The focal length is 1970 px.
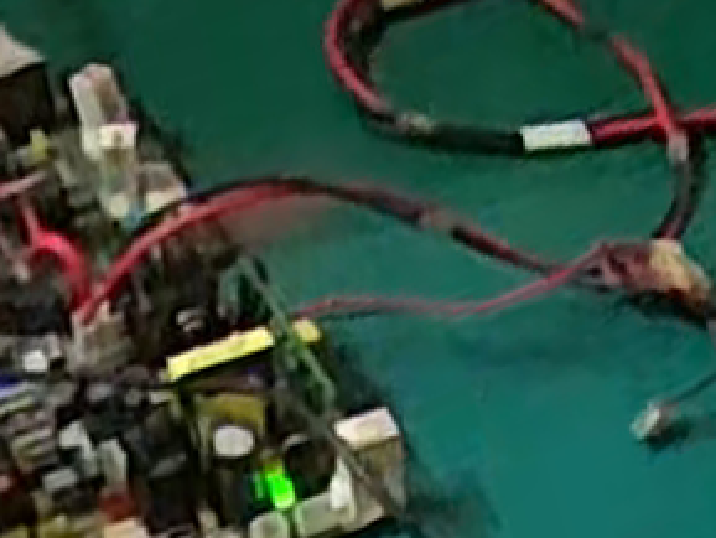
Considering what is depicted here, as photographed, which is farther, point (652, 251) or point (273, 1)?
point (273, 1)

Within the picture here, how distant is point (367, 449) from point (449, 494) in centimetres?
3.5

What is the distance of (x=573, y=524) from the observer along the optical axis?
19.04 inches

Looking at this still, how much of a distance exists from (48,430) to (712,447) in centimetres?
16.7

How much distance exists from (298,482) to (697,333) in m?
0.12

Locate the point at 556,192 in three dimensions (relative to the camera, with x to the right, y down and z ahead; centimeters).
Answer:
(5.9, -2.3, 58.1)

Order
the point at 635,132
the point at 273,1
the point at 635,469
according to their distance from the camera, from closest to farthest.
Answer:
the point at 635,469, the point at 635,132, the point at 273,1

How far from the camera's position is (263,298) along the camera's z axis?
0.50 metres

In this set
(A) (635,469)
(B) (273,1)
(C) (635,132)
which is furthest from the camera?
(B) (273,1)

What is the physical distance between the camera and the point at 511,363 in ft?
1.72

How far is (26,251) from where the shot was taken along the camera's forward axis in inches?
20.57

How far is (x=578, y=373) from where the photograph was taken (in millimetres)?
523

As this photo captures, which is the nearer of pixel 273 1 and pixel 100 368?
pixel 100 368

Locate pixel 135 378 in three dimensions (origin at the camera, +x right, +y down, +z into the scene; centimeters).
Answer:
(-5.6, 2.7, 49.1)

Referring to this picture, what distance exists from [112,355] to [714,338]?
16.1 cm

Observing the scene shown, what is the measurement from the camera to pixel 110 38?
0.65 metres

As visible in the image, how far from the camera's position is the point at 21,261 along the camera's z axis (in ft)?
1.71

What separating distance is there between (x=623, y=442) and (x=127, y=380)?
0.13 meters

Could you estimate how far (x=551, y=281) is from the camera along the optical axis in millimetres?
527

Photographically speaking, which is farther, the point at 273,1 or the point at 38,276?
the point at 273,1

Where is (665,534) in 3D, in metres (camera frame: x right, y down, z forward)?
(0.075, 0.065, 0.478)

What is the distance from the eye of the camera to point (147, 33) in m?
0.65

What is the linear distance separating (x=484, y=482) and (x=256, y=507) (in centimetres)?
6.1
